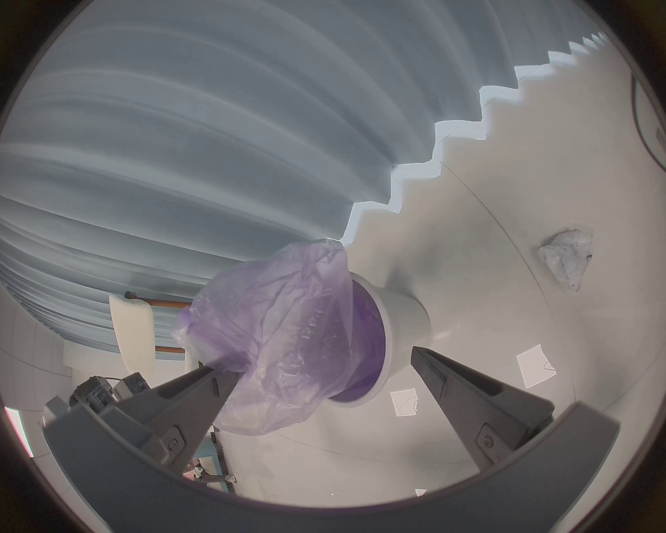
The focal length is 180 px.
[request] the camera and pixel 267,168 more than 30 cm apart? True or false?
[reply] True
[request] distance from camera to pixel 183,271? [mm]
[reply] I'd say 542 mm.
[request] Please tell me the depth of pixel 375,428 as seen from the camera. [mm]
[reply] I'd say 408 mm.
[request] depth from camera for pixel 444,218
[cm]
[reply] 39.2 cm or so.
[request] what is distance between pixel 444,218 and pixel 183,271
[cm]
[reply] 84.9 cm
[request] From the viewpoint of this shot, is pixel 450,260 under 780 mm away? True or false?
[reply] True
